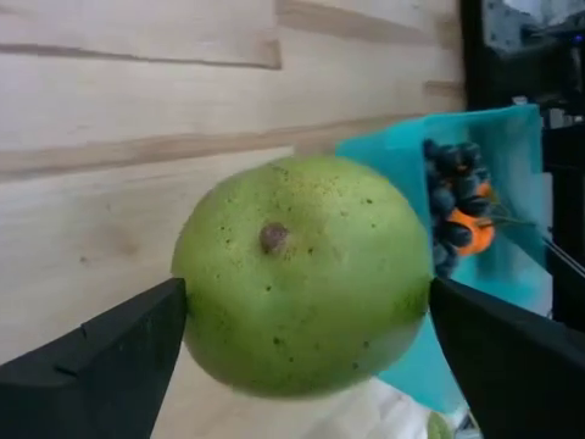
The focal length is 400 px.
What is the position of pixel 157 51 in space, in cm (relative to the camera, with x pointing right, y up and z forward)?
(-6.0, 7.4, 17.2)

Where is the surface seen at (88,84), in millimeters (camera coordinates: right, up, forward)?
(-81, 53, 151)

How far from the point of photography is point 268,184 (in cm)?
10.9

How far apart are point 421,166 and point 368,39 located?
0.429 feet

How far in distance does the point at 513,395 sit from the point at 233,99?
17.6 centimetres

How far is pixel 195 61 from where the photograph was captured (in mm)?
187

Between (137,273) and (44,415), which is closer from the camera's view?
(44,415)

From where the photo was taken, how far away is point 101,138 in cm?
15.6

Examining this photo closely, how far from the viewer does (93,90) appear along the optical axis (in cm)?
15.3

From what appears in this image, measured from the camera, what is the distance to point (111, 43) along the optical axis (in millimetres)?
158

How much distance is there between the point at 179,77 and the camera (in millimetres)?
181

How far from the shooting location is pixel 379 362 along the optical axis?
101mm

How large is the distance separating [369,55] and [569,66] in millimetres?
215

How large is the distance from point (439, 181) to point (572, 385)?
0.752 ft

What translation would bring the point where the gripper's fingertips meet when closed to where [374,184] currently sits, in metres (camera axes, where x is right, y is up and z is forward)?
(0.018, 0.030, 0.001)

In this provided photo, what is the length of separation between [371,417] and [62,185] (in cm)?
28.0

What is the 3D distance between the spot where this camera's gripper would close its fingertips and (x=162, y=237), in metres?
0.093

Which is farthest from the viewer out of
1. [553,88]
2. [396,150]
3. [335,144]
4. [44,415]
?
[553,88]

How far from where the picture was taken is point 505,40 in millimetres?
435

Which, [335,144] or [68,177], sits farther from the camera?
[335,144]

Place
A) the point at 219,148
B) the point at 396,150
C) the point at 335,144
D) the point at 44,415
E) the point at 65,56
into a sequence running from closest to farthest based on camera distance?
1. the point at 44,415
2. the point at 65,56
3. the point at 219,148
4. the point at 396,150
5. the point at 335,144

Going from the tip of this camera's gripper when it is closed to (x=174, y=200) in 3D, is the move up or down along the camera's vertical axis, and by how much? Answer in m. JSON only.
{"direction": "up", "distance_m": 0.029}

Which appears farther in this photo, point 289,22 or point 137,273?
point 289,22

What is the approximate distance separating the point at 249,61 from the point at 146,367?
0.575 feet

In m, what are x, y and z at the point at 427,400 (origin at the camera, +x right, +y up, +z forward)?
(0.085, -0.114, 0.251)

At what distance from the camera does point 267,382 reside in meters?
0.095

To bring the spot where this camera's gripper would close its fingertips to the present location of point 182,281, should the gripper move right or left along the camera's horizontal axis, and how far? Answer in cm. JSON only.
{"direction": "left", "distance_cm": 3.4}
